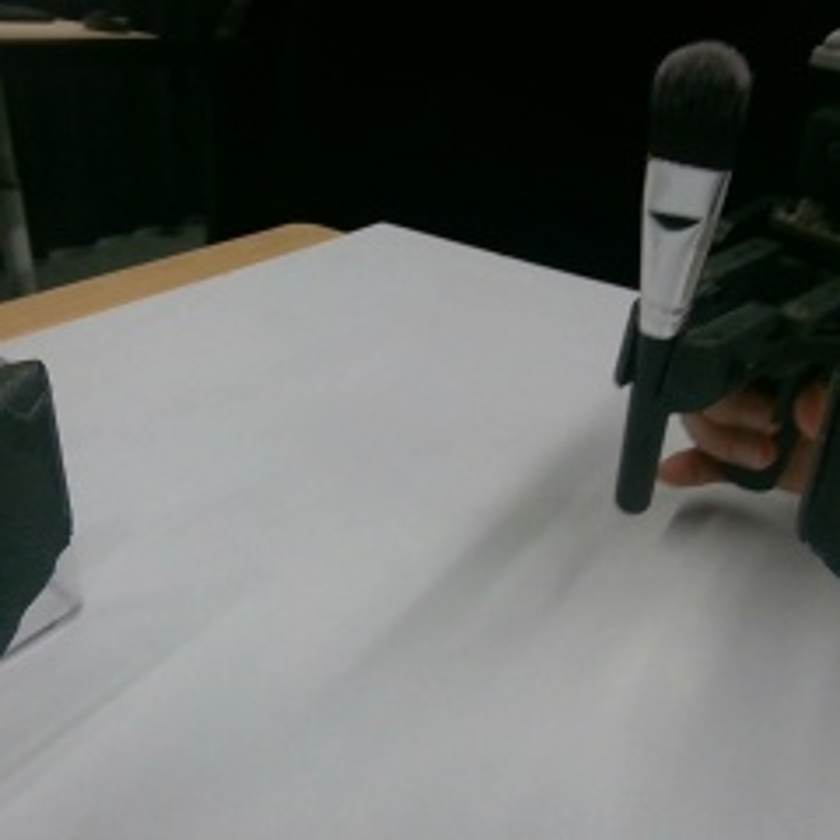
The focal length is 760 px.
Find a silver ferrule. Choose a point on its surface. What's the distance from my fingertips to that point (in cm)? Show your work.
Where the fingertips would meet: at (415, 387), depth ~ 10.8 cm
Silver ferrule: at (684, 187), depth ~ 17.1 cm
Ahead = object depth - fingertip depth = 17.1 - 10.8 = 6.3 cm
Right of the fingertips ~ 6.3 cm
Down from the fingertips ~ -4.8 cm
Straight-line distance = sqrt(ahead**2 + right**2 + down**2) = sqrt(6.3**2 + 6.3**2 + (-4.8)**2) = 10.1 cm
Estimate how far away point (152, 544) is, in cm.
29.8
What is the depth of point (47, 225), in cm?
233.8
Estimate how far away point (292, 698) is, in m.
0.238
